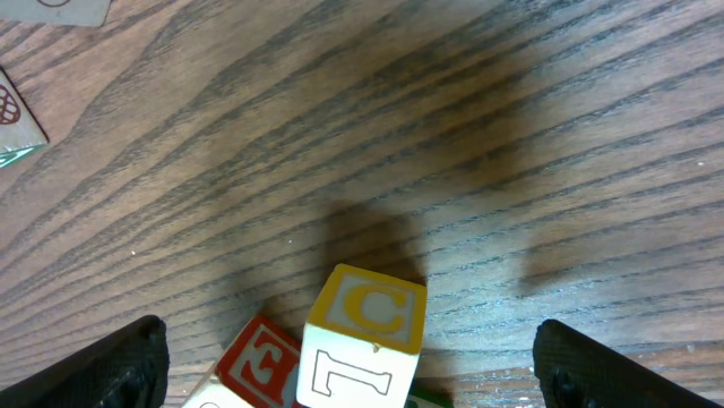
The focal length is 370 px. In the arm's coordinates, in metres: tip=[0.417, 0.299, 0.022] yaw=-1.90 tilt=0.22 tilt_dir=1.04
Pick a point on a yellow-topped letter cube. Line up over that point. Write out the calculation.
Yellow-topped letter cube: at (365, 322)
Spot straight below the gripper: (357, 337)
Gap right in the picture ≈ 0.001 m
Gap up in the picture ≈ 0.003 m
Picture right, in the arm's axes = (cos(yaw), sin(yaw)) = (cos(-1.90), sin(-1.90)) = (-0.323, -0.946)
Picture up, in the arm's axes = (-sin(yaw), cos(yaw)) = (0.946, -0.323)
Move = gap right × picture right + gap up × picture up = 0.001 × (-0.323, -0.946) + 0.003 × (0.946, -0.323) = (0.003, -0.002) m
Goal = tip + move = (0.417, 0.299) + (0.003, -0.002) = (0.420, 0.297) m
Length of the move = √(0.003² + (-0.002)²) = 0.004 m
Lined up already (within 0.02 m)? 0.004 < 0.02, so yes
